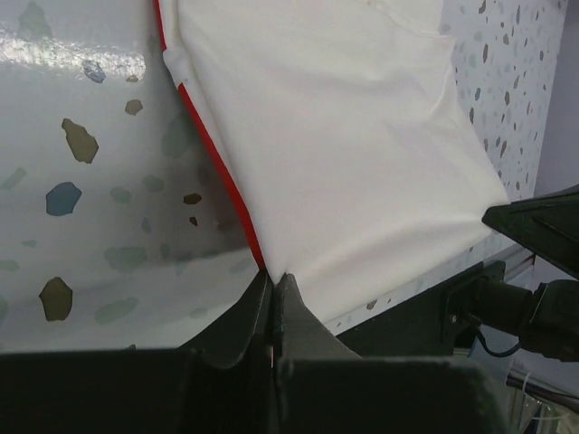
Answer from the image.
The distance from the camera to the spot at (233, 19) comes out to 18.2 centimetres.
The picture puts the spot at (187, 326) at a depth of 20.3 centimetres.
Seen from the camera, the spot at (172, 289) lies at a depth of 19.3 centimetres.
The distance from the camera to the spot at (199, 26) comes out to 16.9 centimetres.
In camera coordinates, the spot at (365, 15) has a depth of 24.7 centimetres.
